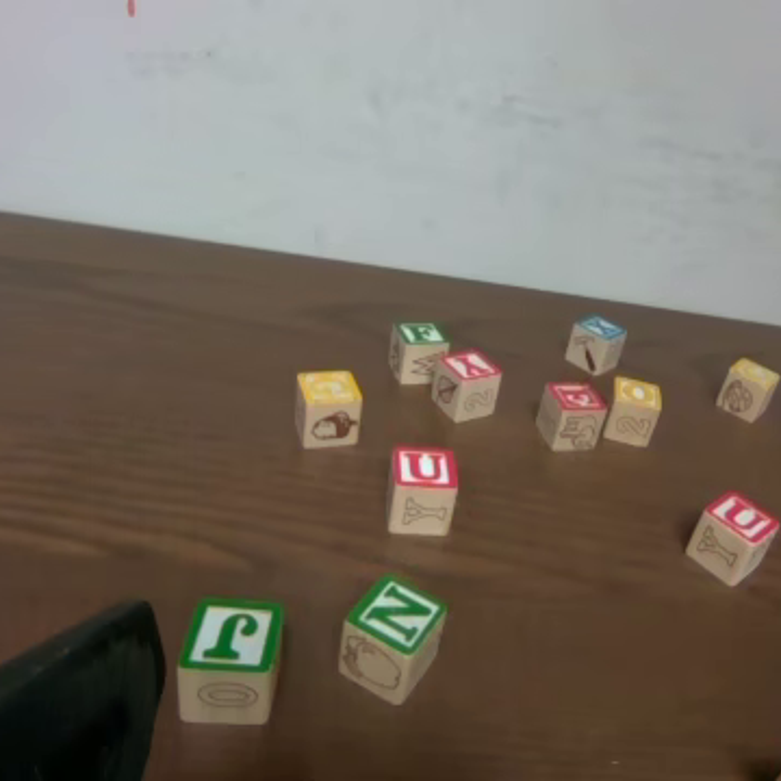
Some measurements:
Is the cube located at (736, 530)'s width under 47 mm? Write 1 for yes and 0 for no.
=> 1
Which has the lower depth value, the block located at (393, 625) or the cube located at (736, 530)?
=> the block
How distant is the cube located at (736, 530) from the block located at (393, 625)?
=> about 179 mm
